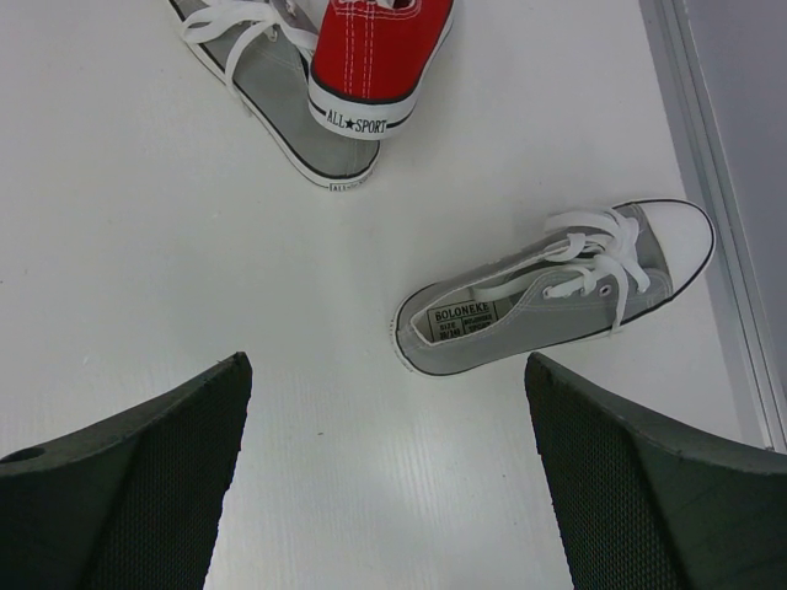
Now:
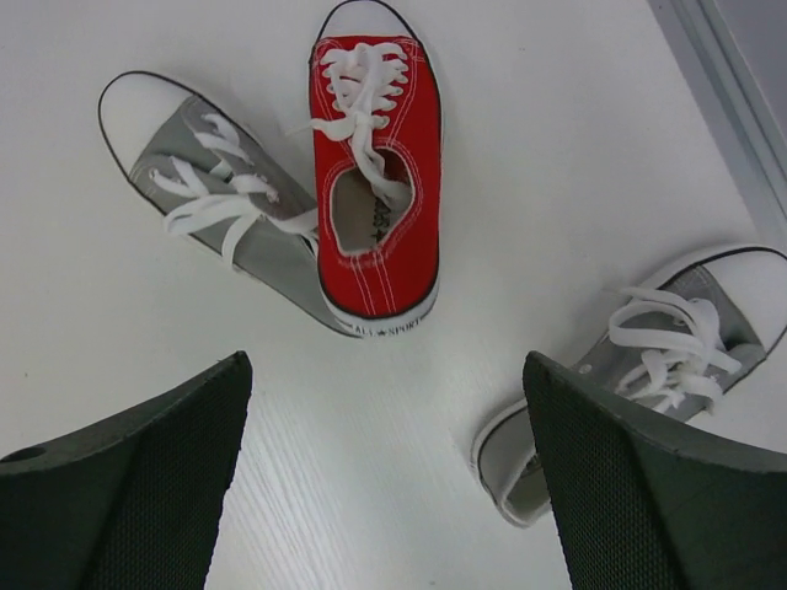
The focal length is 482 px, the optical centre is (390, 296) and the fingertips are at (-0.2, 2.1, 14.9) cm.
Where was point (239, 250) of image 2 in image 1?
[241, 66]
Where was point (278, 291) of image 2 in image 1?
[264, 116]
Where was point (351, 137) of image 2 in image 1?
out of view
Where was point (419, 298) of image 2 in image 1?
[392, 99]
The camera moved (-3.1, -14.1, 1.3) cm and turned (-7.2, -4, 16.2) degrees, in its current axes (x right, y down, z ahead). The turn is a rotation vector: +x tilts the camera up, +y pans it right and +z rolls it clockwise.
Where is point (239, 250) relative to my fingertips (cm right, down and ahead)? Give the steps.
Same point in image 1: (241, 66)
Lens distortion: small
With the camera's turn undone = (241, 66) rotated by (7.2, 4, -16.2) degrees = (200, 44)
Shift in y = 44 - 250 = -206 px
Pixels from centre = 44 - 296 = -252 px
Depth = (focal length * move down - pixels from centre * move ahead) / shift = (482 * (-14.1) - (-252) * 1.3) / (-206) = (-6796.2 - (-327.6)) / (-206) = -6468.6 / (-206) = 31.4 cm
Right of the camera = (x - centre x) * depth / focal length = (239 - 390) * 31.4 / 482 = -9.8 cm
Down from the camera = (y - centre y) * depth / focal length = (250 - 296) * 31.4 / 482 = -3.0 cm
From the fingertips = (right, down, depth) - fingertips = (-9.8, -3.0, 31.4) - (-0.2, 2.1, 14.9) = (-9.6, -5.1, 16.5) cm
If I closed now, would that point be between the fingertips? no
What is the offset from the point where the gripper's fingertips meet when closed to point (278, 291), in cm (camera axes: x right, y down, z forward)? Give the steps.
Same point in image 1: (264, 116)
Lens distortion: small
With the camera's turn undone = (264, 116) rotated by (7.2, 4, -16.2) degrees = (238, 88)
Shift in y = 88 - 291 = -203 px
Pixels from centre = 88 - 296 = -208 px
Depth = (focal length * move down - pixels from centre * move ahead) / shift = (482 * (-14.1) - (-208) * 1.3) / (-203) = (-6796.2 - (-270.4)) / (-203) = -6525.8 / (-203) = 32.1 cm
Right of the camera = (x - centre x) * depth / focal length = (278 - 390) * 32.1 / 482 = -7.5 cm
Down from the camera = (y - centre y) * depth / focal length = (291 - 296) * 32.1 / 482 = -0.3 cm
From the fingertips = (right, down, depth) - fingertips = (-7.5, -0.3, 32.1) - (-0.2, 2.1, 14.9) = (-7.3, -2.4, 17.2) cm
If I closed now, would that point be between the fingertips? no
